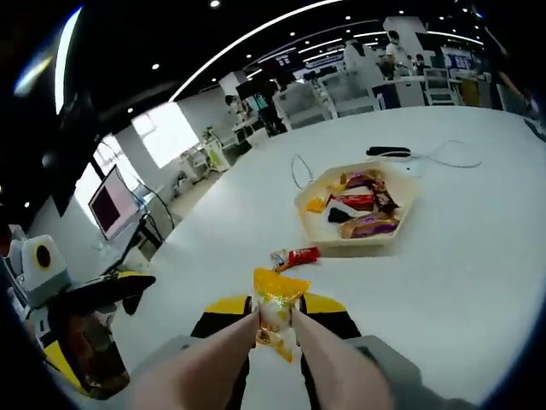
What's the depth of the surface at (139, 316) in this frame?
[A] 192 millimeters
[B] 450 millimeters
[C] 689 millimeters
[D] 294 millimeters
[D] 294 millimeters
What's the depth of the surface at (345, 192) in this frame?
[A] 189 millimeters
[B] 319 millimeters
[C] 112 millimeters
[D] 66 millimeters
[B] 319 millimeters
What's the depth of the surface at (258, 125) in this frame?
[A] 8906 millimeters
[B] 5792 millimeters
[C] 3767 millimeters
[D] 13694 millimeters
[C] 3767 millimeters
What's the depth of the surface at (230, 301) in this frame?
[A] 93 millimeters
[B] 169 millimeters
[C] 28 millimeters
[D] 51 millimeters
[A] 93 millimeters
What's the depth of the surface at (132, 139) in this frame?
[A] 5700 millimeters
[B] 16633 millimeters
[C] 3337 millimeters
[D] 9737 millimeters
[C] 3337 millimeters
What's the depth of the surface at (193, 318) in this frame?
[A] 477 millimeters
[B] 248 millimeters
[B] 248 millimeters
